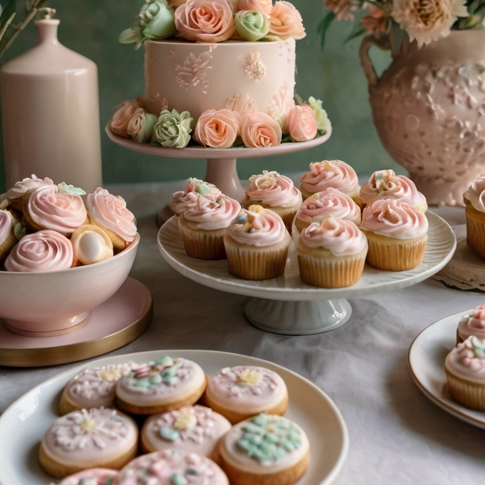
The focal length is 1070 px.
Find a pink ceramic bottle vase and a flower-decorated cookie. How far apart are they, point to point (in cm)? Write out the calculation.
Pink ceramic bottle vase: pixel (51, 114), depth ~ 125.6 cm
Flower-decorated cookie: pixel (88, 442), depth ~ 80.4 cm
Offset in the image plane ~ 30.0 cm
Depth offset = 125.6 - 80.4 = 45.2 cm
Straight-line distance = sqrt(offset in the image plane**2 + depth offset**2) = sqrt(30.0**2 + 45.2**2) = 54.2 cm
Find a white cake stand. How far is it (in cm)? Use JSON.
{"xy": [300, 295], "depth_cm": 95.1}
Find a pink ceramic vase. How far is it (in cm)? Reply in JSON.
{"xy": [453, 104], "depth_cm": 127.8}
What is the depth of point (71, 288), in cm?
94.2
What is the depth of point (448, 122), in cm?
128.3
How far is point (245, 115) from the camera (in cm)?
117.0
